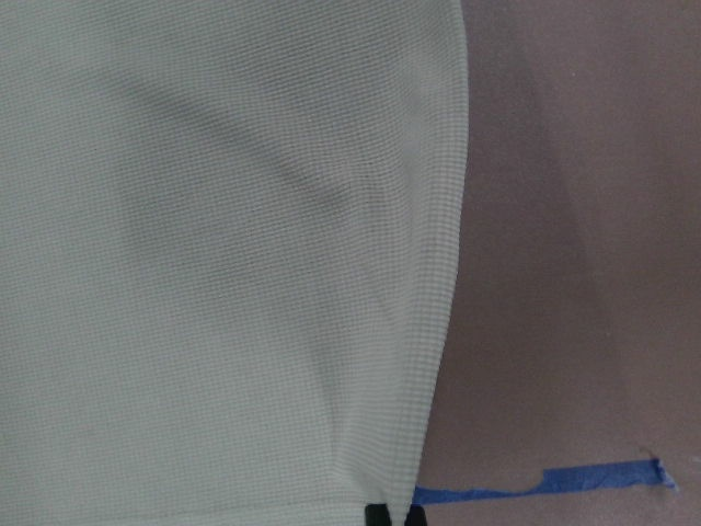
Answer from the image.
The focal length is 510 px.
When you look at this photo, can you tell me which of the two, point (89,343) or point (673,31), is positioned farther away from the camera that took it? Point (89,343)
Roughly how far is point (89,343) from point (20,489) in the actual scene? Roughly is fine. Approximately 78 millimeters
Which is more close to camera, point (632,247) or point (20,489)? Point (632,247)
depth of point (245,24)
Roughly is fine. Approximately 209 millimeters
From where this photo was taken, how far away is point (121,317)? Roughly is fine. Approximately 220 millimeters
